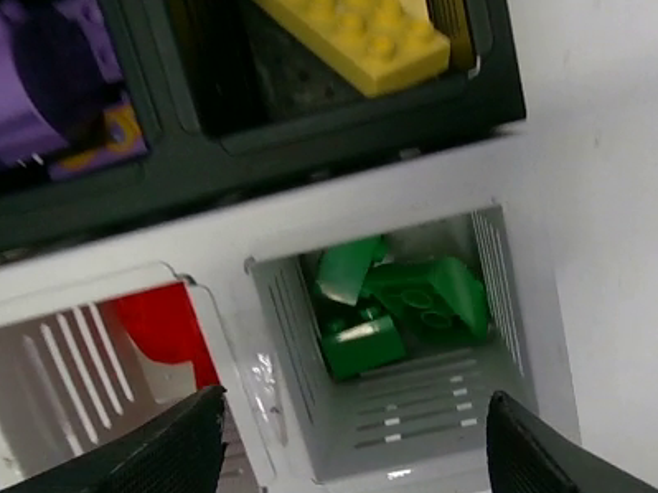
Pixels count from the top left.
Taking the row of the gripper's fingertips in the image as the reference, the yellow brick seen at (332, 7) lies above it.
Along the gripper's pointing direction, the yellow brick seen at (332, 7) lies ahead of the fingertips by 13.5 cm.
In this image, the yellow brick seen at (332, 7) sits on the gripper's left.
